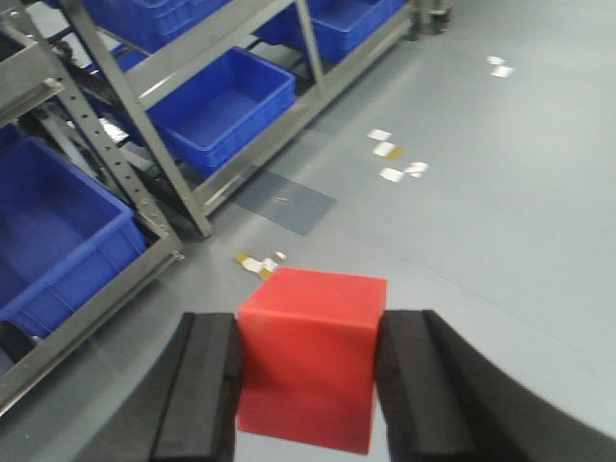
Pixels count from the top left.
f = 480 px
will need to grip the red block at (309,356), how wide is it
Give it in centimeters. 3.0cm
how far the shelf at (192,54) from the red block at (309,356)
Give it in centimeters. 115.3cm
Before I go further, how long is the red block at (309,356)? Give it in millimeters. 45mm
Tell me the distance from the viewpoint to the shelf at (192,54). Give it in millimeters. 1147mm
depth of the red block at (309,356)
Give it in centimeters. 10.8cm
